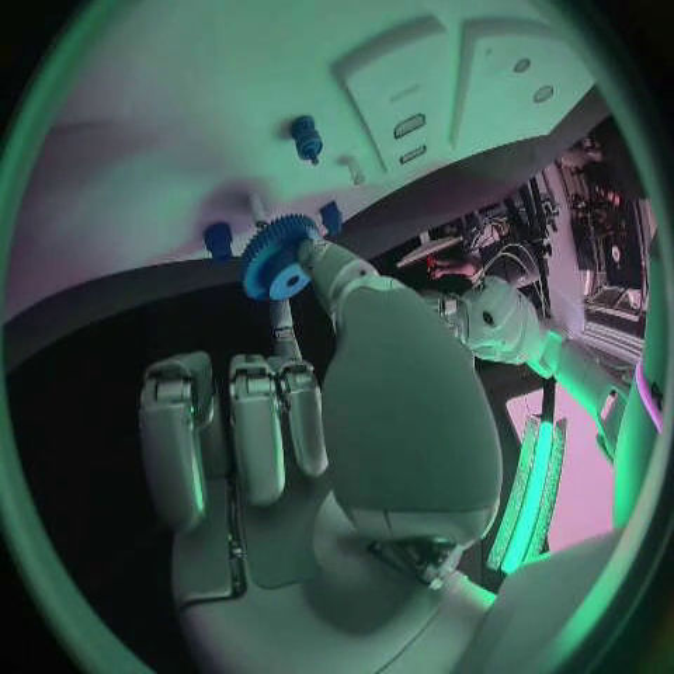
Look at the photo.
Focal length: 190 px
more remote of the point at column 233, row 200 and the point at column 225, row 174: The point at column 233, row 200
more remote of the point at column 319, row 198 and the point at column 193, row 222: The point at column 319, row 198
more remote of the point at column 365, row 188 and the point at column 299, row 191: The point at column 365, row 188
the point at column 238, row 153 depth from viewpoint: 7.5cm
